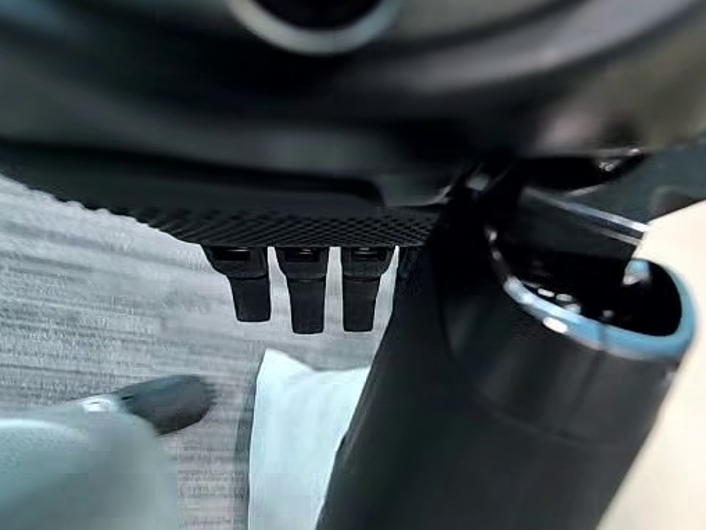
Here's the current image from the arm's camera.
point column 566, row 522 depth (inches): 3
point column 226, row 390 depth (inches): 22
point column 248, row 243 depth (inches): 4
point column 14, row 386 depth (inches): 19
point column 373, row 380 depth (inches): 3
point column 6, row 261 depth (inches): 20
